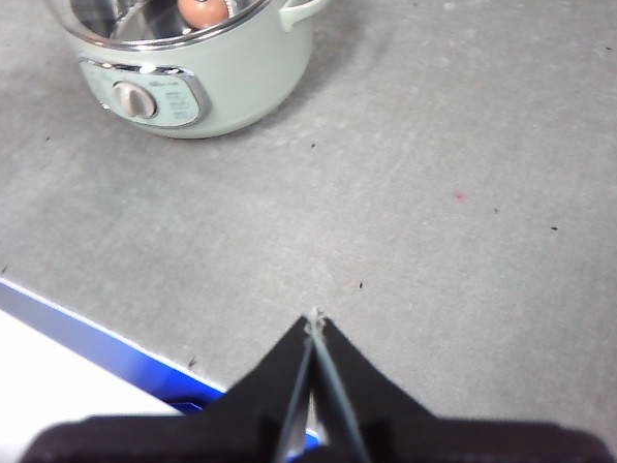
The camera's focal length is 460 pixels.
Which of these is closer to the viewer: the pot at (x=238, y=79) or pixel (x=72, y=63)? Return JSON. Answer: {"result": "pot at (x=238, y=79)"}
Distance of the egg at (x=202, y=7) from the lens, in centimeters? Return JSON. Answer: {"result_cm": 48.1}
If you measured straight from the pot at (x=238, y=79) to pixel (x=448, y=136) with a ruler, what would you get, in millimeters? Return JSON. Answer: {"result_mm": 216}
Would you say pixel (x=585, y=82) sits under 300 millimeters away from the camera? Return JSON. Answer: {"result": false}
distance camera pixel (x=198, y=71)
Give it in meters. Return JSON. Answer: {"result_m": 0.404}
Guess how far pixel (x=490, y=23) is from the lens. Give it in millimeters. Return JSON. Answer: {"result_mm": 539}
